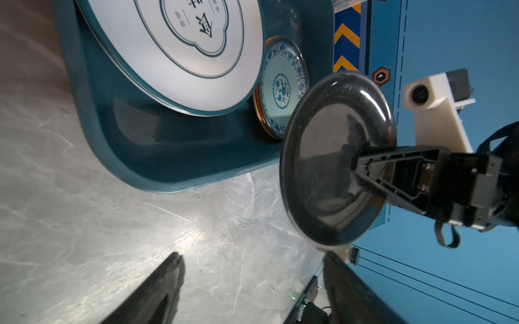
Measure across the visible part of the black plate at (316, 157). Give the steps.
Real size ≈ 15.1 cm
Opposite edges: (318, 245), (354, 72)
Size in pixels = sqrt((354 - 318)^2 + (245 - 72)^2) = 177 px
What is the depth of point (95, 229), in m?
0.16
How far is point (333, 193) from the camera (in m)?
0.19
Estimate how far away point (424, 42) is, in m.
0.45
